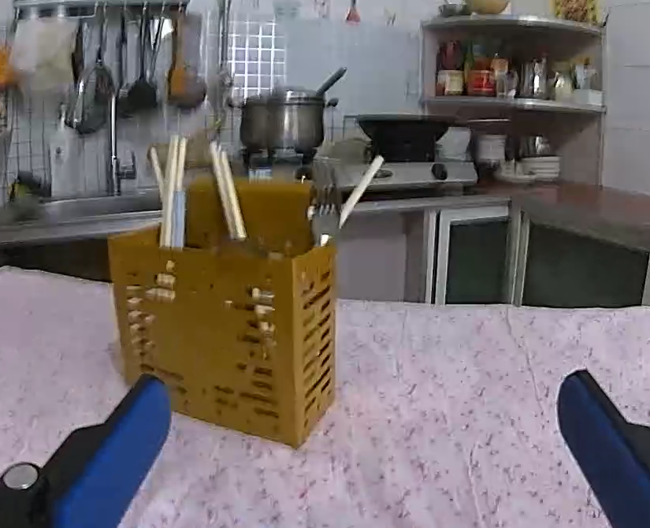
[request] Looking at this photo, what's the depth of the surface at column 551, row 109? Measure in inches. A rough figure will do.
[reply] 65 inches
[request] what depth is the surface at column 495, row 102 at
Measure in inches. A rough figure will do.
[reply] 64 inches
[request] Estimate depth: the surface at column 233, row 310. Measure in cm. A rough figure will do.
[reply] 30 centimetres
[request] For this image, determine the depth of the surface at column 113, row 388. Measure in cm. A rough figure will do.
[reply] 36 centimetres
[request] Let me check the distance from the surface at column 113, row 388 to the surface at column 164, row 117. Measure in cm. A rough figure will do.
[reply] 129 centimetres
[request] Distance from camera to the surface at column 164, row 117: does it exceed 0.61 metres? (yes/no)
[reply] yes
